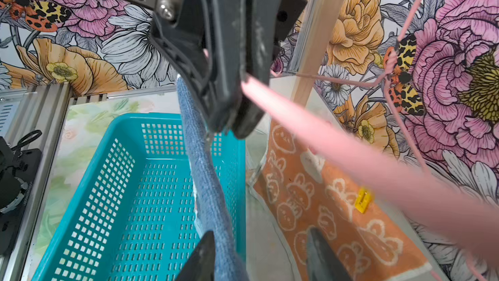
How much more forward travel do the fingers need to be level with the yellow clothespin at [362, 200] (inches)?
5.0 inches
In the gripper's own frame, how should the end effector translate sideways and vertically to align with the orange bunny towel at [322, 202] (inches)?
Right 3.6 inches, down 7.3 inches
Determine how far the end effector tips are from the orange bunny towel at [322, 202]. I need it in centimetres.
27.9 centimetres
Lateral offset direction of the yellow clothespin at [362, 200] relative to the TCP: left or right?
Right
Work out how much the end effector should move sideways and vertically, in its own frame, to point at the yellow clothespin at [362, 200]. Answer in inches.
Right 4.5 inches, down 4.6 inches
